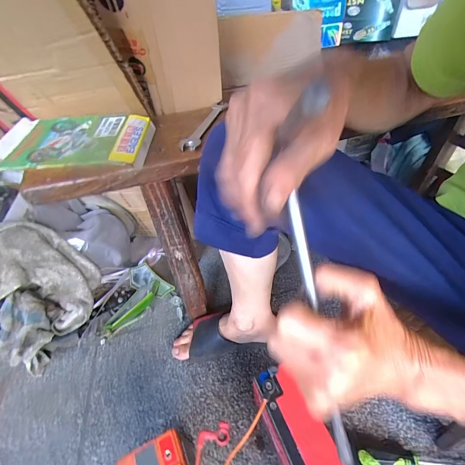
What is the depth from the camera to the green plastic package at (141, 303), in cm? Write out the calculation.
Opposite edges: (102, 336), (171, 284)
Real size parallel to the image plane ≈ 20.3 cm
Size in the image = sqrt((171 - 102)^2 + (336 - 284)^2) = 86 px
Focal length ≈ 270 px
Depth = focal length * real size / size in the image = 270 * 20.3 / 86 = 63.7 cm
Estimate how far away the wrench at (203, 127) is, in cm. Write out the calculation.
Opposite edges: (227, 103), (182, 151)
Real size parallel to the image plane ≈ 9.8 cm
Size in the image = sqrt((227 - 182)^2 + (151 - 103)^2) = 66 px
Depth = focal length * real size / size in the image = 270 * 9.8 / 66 = 40.1 cm
